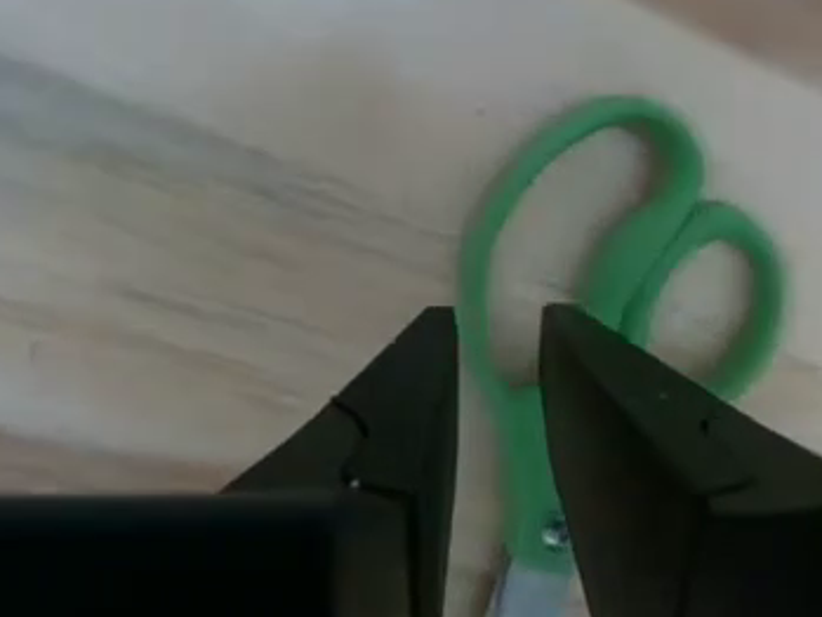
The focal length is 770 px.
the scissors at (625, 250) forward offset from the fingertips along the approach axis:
19 millimetres
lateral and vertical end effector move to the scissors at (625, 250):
20 millimetres to the right, then 6 millimetres up
